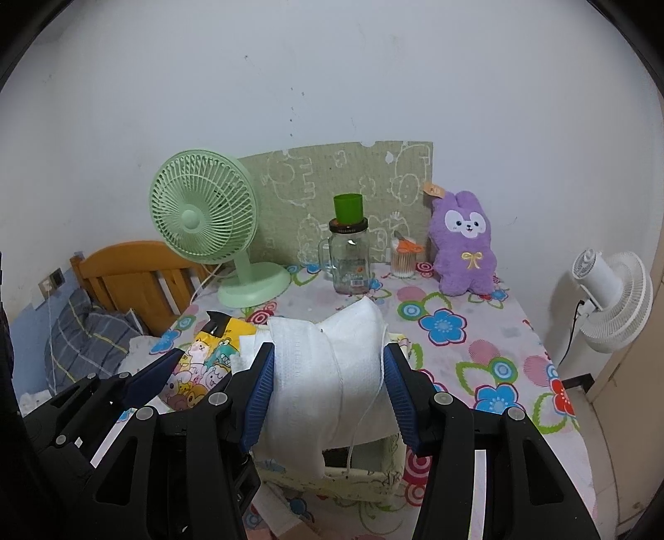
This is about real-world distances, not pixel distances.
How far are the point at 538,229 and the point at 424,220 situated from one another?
329 mm

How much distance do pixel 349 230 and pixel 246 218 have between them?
174 millimetres

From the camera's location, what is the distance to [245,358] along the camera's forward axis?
12.0 centimetres

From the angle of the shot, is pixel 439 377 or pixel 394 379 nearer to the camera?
pixel 394 379

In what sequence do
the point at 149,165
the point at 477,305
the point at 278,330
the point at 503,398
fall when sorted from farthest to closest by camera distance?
the point at 149,165
the point at 477,305
the point at 503,398
the point at 278,330

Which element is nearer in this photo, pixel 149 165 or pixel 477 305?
pixel 477 305

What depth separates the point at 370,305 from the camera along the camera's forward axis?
13.3 centimetres

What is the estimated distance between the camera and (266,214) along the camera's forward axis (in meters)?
0.59

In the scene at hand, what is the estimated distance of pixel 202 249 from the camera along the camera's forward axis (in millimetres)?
403

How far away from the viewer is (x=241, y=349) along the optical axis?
12.5 cm

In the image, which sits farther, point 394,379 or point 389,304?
point 389,304

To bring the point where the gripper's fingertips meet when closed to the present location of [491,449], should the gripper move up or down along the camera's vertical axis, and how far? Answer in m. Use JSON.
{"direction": "down", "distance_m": 0.019}

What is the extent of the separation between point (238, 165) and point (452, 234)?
0.40 metres

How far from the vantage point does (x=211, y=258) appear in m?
0.43

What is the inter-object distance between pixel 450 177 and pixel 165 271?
835 mm

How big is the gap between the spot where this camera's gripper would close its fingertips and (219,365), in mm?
65

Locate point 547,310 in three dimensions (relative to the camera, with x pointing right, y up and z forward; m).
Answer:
(0.696, -0.082, 0.595)

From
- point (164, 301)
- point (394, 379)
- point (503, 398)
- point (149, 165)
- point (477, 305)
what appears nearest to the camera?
point (394, 379)

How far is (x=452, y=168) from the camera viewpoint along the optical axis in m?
0.47

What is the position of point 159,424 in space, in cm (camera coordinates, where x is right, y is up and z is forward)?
(-5.6, -4.6, 6.1)

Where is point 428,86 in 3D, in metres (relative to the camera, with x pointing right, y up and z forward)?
(0.203, 0.409, 0.381)

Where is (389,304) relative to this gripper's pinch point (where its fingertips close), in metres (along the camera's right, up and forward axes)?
(0.107, 0.001, 0.329)

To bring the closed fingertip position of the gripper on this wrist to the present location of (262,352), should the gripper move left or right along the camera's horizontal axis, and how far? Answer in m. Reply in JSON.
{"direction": "left", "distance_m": 0.030}

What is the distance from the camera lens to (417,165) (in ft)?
1.58

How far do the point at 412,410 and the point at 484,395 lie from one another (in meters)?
0.28

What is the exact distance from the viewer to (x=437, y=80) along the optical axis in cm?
36.8

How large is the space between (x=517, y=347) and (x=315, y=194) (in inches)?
19.87
